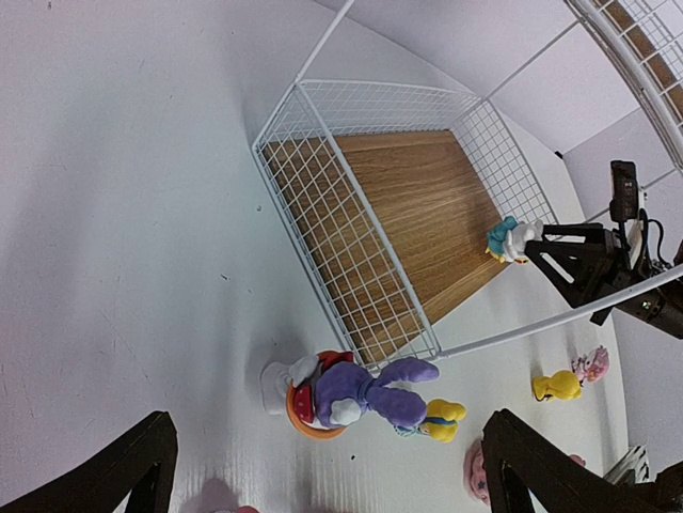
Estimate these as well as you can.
depth from camera for the surface at (75, 189)
In cm, please.
Approximately 19.9 centimetres.
Find the distance between the surface at (345, 129) and the camera. In cm, please.
Approximately 34.8 centimetres.
Estimate how far from the lens the surface at (144, 430) is. In cm, please.
Approximately 7.8 centimetres.
what depth is the surface at (31, 180) at
In cm, please.
Approximately 18.3 centimetres.
I want the depth gap: how far behind the surface at (271, 126) is the surface at (581, 437) (cm)?
Approximately 10.5 centimetres.
What's the 3D distance the surface at (31, 180) to the surface at (271, 126) (cm)?
Approximately 19.4 centimetres.
